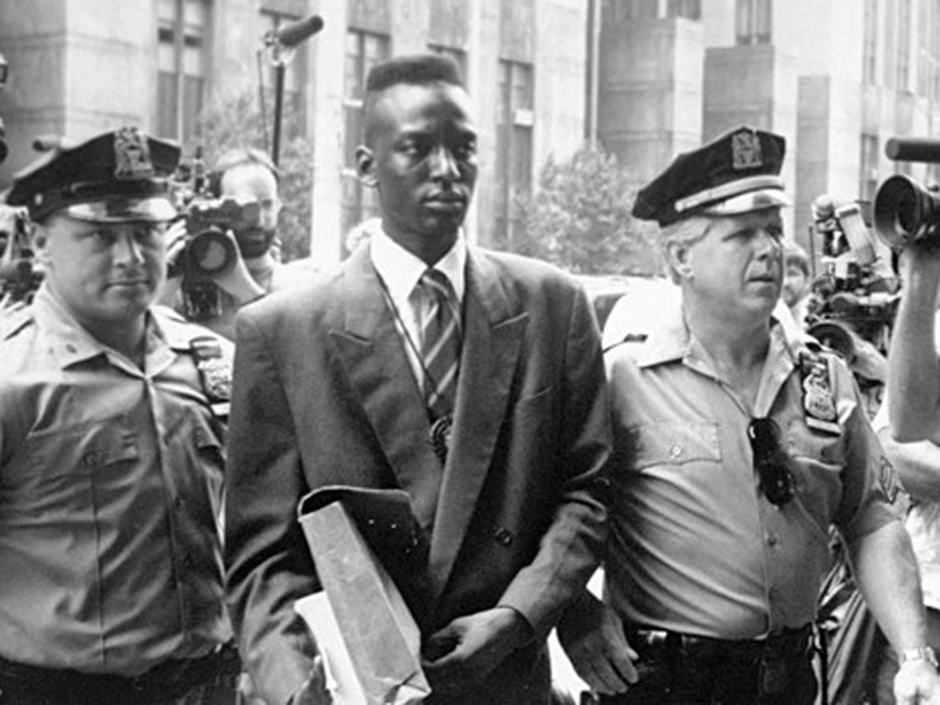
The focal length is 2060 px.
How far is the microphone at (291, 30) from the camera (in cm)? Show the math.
Edge pixels: (265, 45), (323, 21)
Real size across the line of sight ≈ 29.7 cm
Apparent size = √((323 - 265)² + (45 - 21)²) = 63 px
Depth = focal length × real size / apparent size = 2060 × 29.7 / 63 = 971.1 cm
